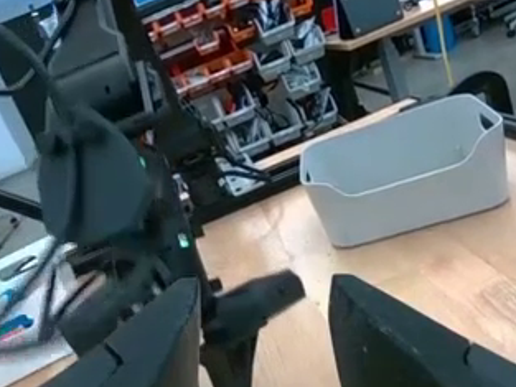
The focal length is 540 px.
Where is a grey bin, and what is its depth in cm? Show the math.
Position in the image: (368, 193)
Edges: (310, 198), (503, 143)
Span in the image = sqrt((503 - 310)^2 + (198 - 143)^2) = 201 px
Real span: about 18.1 cm
Depth = focal length * real span / span in the image = 540 * 18.1 / 201 = 48.6 cm
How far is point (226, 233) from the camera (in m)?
0.71
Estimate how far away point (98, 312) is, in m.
0.32
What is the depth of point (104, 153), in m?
0.30
